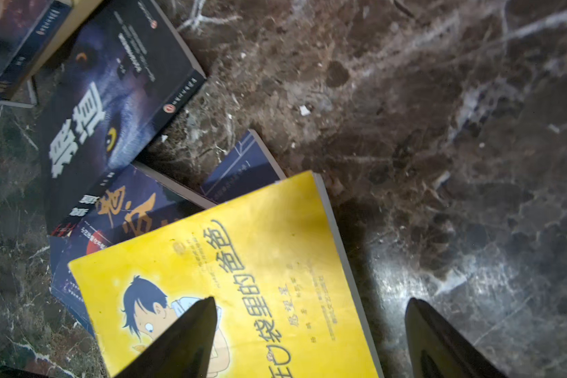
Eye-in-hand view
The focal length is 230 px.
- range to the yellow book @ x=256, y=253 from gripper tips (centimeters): 5.5
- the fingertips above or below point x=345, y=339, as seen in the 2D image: above
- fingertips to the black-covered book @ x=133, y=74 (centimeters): 24.3
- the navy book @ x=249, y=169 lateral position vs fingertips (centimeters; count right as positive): -4.2
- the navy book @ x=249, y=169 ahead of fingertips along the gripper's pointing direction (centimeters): 9.6
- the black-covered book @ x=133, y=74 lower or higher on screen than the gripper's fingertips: higher
